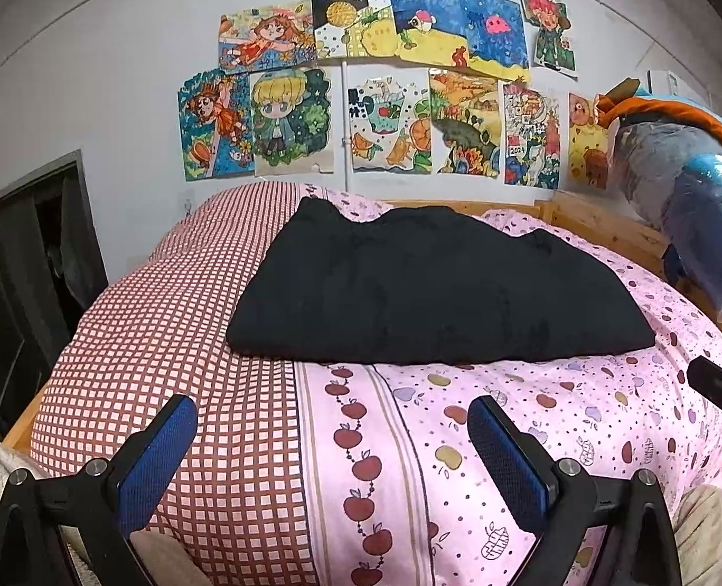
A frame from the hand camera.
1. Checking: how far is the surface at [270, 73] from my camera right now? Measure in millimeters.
Somewhere near 820 millimeters.
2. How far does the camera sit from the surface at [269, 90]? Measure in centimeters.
I'd say 84.5 centimeters.
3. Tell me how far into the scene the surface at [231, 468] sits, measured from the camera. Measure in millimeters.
Around 180 millimeters.
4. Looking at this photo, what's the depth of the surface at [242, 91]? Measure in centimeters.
Its depth is about 83.5 centimeters.
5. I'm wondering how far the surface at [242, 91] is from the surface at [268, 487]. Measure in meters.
I'd say 1.051 meters.
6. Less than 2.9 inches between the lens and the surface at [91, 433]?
nope
